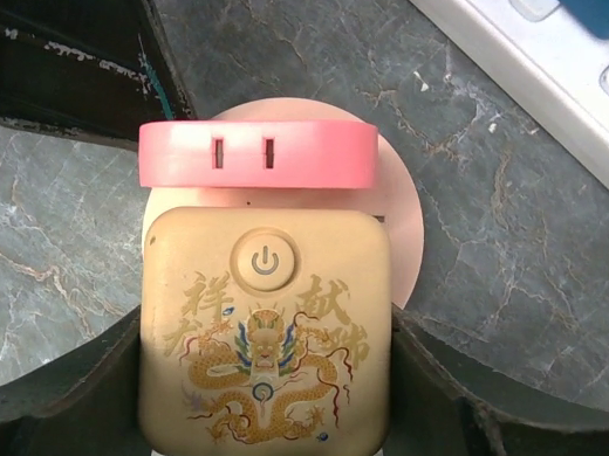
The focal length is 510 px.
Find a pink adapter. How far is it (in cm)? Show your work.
Location: (243, 154)
Endpoints: (138, 154), (377, 154)
Size in the image = 377 - 138 = 239 px
True size ~ 5.8 cm
Depth = focal length * true size / size in the image = 510 * 5.8 / 239 = 12.4 cm
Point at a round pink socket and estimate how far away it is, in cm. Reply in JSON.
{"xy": [298, 109], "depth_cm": 18.5}
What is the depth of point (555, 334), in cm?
19.7
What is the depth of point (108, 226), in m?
0.22
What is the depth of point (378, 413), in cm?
10.9
